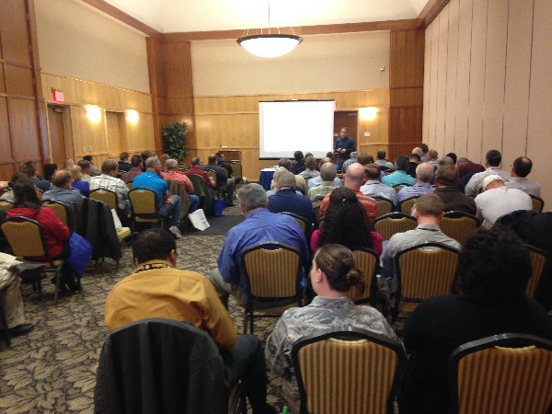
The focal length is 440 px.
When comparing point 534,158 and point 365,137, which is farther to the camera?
point 365,137

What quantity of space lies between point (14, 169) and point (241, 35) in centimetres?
861

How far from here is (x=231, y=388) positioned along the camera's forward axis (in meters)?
2.14

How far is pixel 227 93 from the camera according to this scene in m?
15.2

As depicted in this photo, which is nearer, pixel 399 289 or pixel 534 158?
pixel 399 289

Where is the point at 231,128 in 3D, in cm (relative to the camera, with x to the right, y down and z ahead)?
(-157, -277, 1538)

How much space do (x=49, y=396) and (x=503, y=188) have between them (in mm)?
4205

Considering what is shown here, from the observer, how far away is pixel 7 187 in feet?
21.2

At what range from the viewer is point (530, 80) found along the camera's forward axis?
6.10m

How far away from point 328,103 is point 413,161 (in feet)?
17.6

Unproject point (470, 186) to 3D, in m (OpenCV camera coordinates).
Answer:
(2.59, -0.28, 5.82)

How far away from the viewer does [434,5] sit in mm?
11211

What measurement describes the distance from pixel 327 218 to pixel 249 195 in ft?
2.35

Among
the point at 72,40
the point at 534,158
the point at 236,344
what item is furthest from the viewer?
the point at 72,40

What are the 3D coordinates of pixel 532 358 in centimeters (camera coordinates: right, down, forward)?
(86, 51, 146)

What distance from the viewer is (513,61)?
6660 millimetres

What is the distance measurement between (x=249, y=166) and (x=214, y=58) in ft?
12.8

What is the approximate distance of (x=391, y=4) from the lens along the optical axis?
13.5 meters

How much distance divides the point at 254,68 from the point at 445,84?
21.8ft

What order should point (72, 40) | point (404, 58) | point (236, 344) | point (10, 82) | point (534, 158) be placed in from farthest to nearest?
1. point (404, 58)
2. point (72, 40)
3. point (10, 82)
4. point (534, 158)
5. point (236, 344)

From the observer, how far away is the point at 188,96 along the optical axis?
15242 mm

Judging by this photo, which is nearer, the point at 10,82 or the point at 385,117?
the point at 10,82

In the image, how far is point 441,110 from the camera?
1148 centimetres
